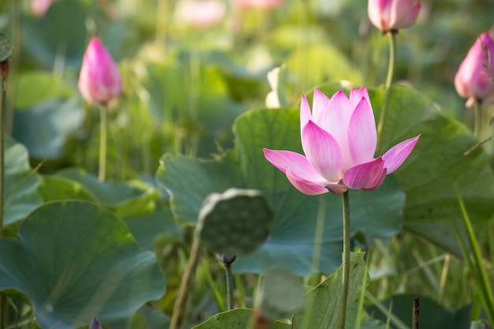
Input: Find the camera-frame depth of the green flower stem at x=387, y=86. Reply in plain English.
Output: The green flower stem at x=387, y=86 has a depth from the camera of 171.1 centimeters.
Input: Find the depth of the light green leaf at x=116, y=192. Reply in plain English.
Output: The light green leaf at x=116, y=192 has a depth from the camera of 196.4 centimeters.
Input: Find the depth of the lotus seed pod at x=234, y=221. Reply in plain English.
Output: The lotus seed pod at x=234, y=221 has a depth from the camera of 114.9 centimeters.
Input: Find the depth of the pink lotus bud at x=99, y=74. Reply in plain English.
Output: The pink lotus bud at x=99, y=74 has a depth from the camera of 198.4 centimeters.
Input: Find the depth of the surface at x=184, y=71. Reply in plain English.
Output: The surface at x=184, y=71 has a depth from the camera of 261.1 centimeters.
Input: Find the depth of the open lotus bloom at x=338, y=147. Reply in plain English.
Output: The open lotus bloom at x=338, y=147 has a depth from the camera of 132.9 centimeters.
